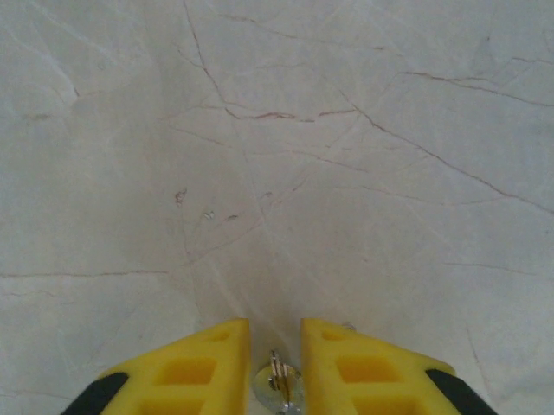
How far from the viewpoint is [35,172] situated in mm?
103

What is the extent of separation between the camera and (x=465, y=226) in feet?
0.294

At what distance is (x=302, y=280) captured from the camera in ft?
0.311

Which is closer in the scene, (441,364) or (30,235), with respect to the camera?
(441,364)

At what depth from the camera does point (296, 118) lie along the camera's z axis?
9.4 centimetres

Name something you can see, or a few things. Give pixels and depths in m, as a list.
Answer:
- small silver key (279, 381): 0.095 m

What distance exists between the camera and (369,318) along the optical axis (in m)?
0.093

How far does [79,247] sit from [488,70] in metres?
0.126

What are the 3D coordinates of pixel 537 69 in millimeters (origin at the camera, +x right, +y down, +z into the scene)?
(69, -36, 87)

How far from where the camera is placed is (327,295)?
0.094 m

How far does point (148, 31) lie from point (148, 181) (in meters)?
0.044

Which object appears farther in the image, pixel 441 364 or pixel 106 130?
pixel 106 130

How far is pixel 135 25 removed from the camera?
0.099m

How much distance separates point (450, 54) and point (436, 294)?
0.064 meters

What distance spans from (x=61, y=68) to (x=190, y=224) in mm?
62

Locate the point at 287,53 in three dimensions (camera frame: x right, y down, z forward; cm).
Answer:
(0.4, -4.3, 9.4)

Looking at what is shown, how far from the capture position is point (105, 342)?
10.2 cm
